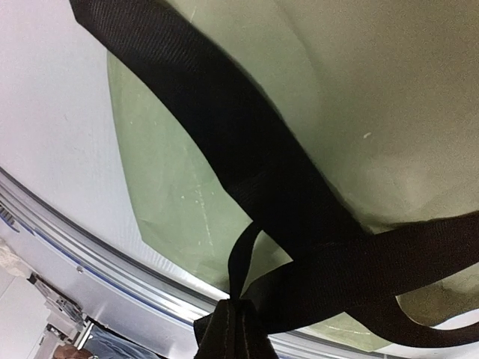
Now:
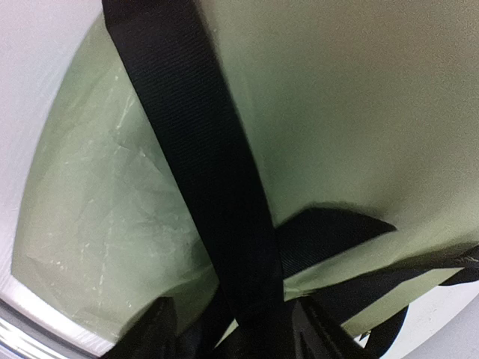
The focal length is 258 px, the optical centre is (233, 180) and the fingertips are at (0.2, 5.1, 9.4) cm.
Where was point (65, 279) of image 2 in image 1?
[179, 236]
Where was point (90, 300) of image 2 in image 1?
[205, 253]
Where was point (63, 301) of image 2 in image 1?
[183, 257]
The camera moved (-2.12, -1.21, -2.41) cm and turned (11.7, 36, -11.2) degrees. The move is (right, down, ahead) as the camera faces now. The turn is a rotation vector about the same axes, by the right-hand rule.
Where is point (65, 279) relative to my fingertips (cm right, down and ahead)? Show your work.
In image 1: (179, 236)
Lens distortion: too large to triangulate
Depth by eye ≈ 10.6 cm
Right of the camera ≈ -8.6 cm
Down from the camera ≈ 5.1 cm
From the fingertips = (right, down, depth) - fingertips = (-8.6, 5.1, 10.6) - (0.2, 5.1, 9.4) = (-8.8, 0.0, 1.2) cm
Would closing now pinch that exact spot? no
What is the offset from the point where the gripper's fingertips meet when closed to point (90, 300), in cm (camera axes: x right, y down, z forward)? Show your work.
In image 1: (205, 253)
Lens distortion: too large to triangulate
Depth by eye ≈ 11.2 cm
Right of the camera ≈ -7.6 cm
Down from the camera ≈ 6.4 cm
From the fingertips = (right, down, depth) - fingertips = (-7.6, 6.4, 11.2) - (0.2, 5.1, 9.4) = (-7.8, 1.3, 1.8) cm
Would closing now pinch that exact spot? no
